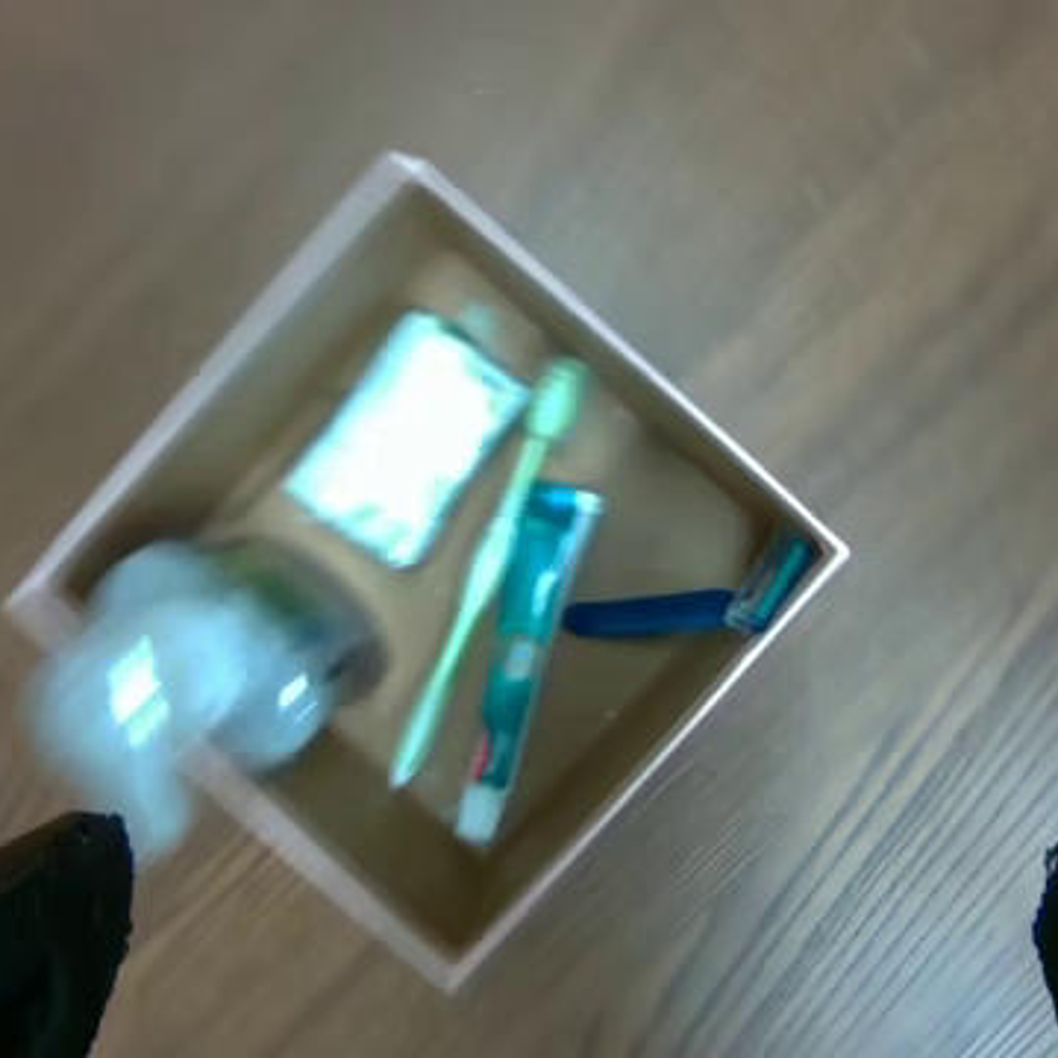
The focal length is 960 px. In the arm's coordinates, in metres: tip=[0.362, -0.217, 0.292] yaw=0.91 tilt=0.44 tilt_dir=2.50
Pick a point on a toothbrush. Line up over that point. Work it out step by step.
Toothbrush: at (559, 386)
Where the gripper would land: (583, 603)
Gap right in the image ≈ -0.010 m
Gap up in the image ≈ 0.088 m
Image right, in the arm's axes = (cos(yaw), sin(yaw)) = (cos(0.91), sin(0.91)) = (0.614, 0.790)
Image up, in the arm's axes = (-sin(yaw), cos(yaw)) = (-0.790, 0.614)
Move = gap right × image right + gap up × image up = -0.010 × (0.614, 0.790) + 0.088 × (-0.790, 0.614) = (-0.076, 0.046) m
New position = tip + move = (0.362, -0.217) + (-0.076, 0.046) = (0.286, -0.171) m
Length of the move = √((-0.076)² + 0.046²) = 0.089 m
Lined up to begin with (within 0.02 m)? 0.089 ≥ 0.02, so no
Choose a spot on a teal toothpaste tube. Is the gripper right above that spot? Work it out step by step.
Teal toothpaste tube: at (559, 509)
Where the gripper would land: (583, 603)
Gap right in the image ≈ -0.009 m
Gap up in the image ≈ 0.038 m
Image right, in the arm's axes = (cos(yaw), sin(yaw)) = (cos(0.91), sin(0.91)) = (0.614, 0.790)
Image up, in the arm's axes = (-sin(yaw), cos(yaw)) = (-0.790, 0.614)
Move = gap right × image right + gap up × image up = -0.009 × (0.614, 0.790) + 0.038 × (-0.790, 0.614) = (-0.036, 0.016) m
New position = tip + move = (0.362, -0.217) + (-0.036, 0.016) = (0.326, -0.201) m
Length of the move = √((-0.036)² + 0.016²) = 0.039 m
Lined up (within 0.02 m)? 0.039 ≥ 0.02, so no
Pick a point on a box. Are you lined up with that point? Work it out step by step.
Box: at (409, 248)
Where the gripper would land: (583, 603)
Gap right in the image ≈ -0.066 m
Gap up in the image ≈ 0.134 m
Image right, in the arm's axes = (cos(yaw), sin(yaw)) = (cos(0.91), sin(0.91)) = (0.614, 0.790)
Image up, in the arm's axes = (-sin(yaw), cos(yaw)) = (-0.790, 0.614)
Move = gap right × image right + gap up × image up = -0.066 × (0.614, 0.790) + 0.134 × (-0.790, 0.614) = (-0.146, 0.030) m
New position = tip + move = (0.362, -0.217) + (-0.146, 0.030) = (0.216, -0.187) m
Length of the move = √((-0.146)² + 0.030²) = 0.149 m
Lined up (within 0.02 m)? 0.149 ≥ 0.02, so no
